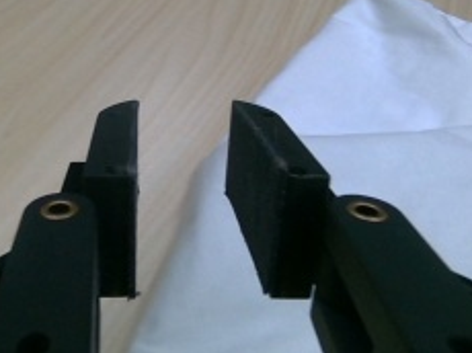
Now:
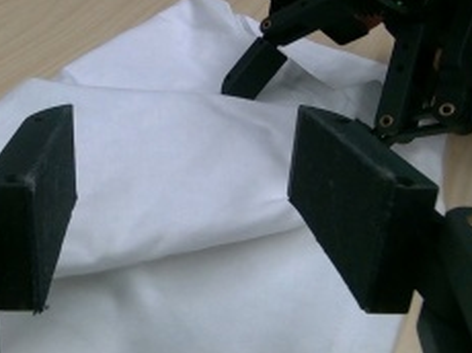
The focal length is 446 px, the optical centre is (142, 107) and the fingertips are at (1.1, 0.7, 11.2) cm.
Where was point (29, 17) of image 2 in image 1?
[189, 39]
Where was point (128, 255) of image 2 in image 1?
out of view
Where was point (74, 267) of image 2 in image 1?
out of view
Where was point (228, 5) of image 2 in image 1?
[429, 4]
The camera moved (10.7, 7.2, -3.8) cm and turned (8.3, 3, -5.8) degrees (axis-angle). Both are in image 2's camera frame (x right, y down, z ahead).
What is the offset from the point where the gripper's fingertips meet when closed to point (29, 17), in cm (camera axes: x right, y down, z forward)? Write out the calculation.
Same point in image 1: (189, 39)
Lens distortion: small
Without the rotation = (189, 39) rotated by (-8.3, -3, 5.8) degrees = (168, 108)
Disparity in x = 168 - 29 = 139 px
Pixels from centre = 168 - 142 = 26 px
Depth = (focal length × move right - pixels from centre × move ahead) / disparity = (446 × 10.7 - 26 × (-3.8)) / 139 = (4772.2 - (-98.8)) / 139 = 4871 / 139 = 35.0 cm
Right of the camera = (x - centre x) × depth / focal length = (29 - 142) × 35.0 / 446 = -8.9 cm
Down from the camera = (y - centre y) × depth / focal length = (17 - 107) × 35.0 / 446 = -7.1 cm
Offset = (right, down, depth) - fingertips = (-8.9, -7.1, 35.0) - (1.1, 0.7, 11.2) = (-10.0, -7.8, 23.8) cm
Would the fingertips close on that exact spot? no
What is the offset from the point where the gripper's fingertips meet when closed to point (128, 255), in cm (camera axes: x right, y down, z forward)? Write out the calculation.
Same point in image 1: out of view, so can't triangulate
Estimated depth ≈ 17.2 cm
Right of the camera = (x - centre x) × depth / focal length = (128 - 142) × 17.2 / 446 = -0.5 cm
Down from the camera = (y - centre y) × depth / focal length = (255 - 107) × 17.2 / 446 = 5.7 cm
Offset = (right, down, depth) - fingertips = (-0.5, 5.7, 17.2) - (1.1, 0.7, 11.2) = (-1.6, 5.0, 6.0) cm
Would the fingertips close on that exact spot? no
